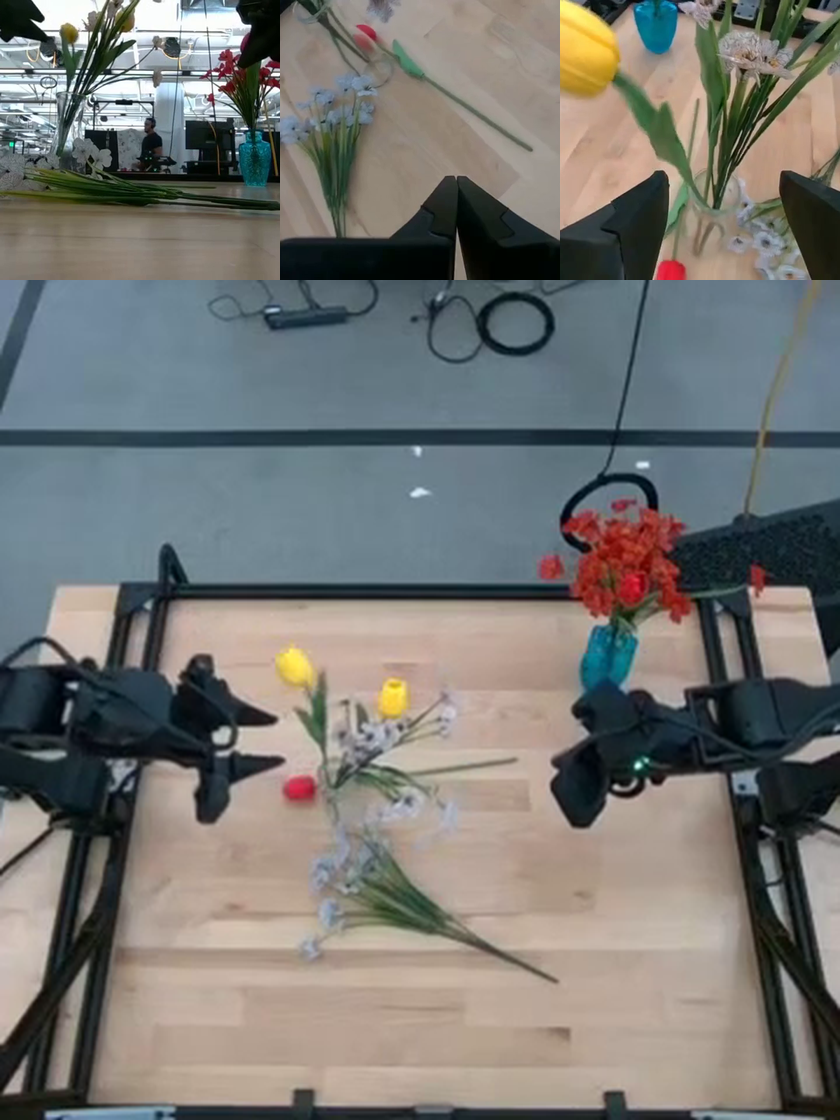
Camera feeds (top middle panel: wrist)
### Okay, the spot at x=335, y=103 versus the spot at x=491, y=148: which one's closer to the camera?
Of the spot at x=335, y=103 and the spot at x=491, y=148, the shallower in depth is the spot at x=491, y=148.

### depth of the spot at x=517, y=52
From the viewpoint of this photo, the spot at x=517, y=52 is 0.325 m away.

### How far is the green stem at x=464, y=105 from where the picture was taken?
The green stem at x=464, y=105 lies at roughly 0.328 m from the camera.

